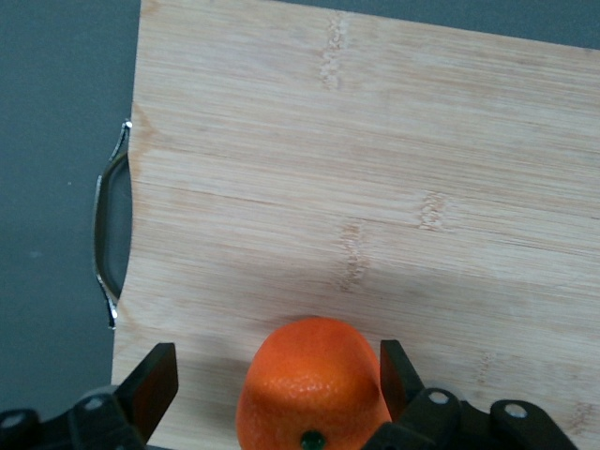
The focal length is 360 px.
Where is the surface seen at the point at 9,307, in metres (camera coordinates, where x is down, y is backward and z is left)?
(0.045, -0.208, 0.169)

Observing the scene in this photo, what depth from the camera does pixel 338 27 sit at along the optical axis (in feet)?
0.539

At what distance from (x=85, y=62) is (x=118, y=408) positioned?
16.9 cm

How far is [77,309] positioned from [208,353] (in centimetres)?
8.2

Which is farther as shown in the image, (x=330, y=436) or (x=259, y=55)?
(x=259, y=55)

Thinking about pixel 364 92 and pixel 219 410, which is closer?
pixel 364 92

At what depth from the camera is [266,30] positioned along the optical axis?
0.166 meters

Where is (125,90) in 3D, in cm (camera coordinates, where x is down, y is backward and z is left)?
(-7.1, -18.5, 9.1)

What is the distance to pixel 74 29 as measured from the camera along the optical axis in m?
0.182

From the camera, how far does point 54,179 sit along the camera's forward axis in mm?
194

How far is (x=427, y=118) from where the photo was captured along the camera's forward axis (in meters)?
0.168

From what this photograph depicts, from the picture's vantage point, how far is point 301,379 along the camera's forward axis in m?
0.144

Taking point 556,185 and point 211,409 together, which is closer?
point 556,185

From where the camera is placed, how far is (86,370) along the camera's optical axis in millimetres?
211

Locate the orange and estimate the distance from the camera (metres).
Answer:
(313,385), 0.142 metres

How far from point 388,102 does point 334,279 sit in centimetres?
8.9

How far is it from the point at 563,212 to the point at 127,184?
0.219 m

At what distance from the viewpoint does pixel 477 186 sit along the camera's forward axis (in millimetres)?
172
